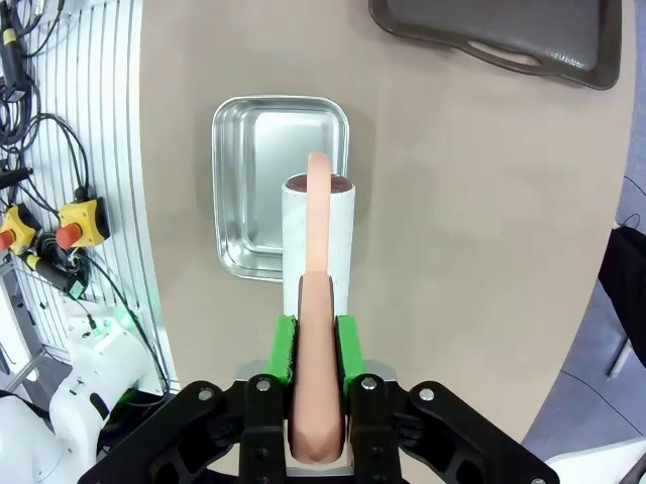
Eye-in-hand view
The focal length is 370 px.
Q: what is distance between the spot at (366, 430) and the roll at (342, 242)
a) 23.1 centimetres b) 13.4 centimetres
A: b)
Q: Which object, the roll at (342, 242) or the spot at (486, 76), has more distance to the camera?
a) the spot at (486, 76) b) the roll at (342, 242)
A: a)
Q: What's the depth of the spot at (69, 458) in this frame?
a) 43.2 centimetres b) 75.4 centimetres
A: a)
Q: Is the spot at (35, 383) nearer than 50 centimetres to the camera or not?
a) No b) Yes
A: a)
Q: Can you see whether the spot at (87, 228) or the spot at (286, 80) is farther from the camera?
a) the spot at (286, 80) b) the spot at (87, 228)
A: b)
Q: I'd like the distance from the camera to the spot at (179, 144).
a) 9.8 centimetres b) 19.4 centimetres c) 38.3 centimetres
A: c)
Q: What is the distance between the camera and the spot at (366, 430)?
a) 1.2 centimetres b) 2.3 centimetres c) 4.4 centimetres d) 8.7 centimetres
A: d)
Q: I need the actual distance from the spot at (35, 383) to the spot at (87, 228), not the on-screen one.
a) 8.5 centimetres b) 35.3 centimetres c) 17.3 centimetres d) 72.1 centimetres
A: d)
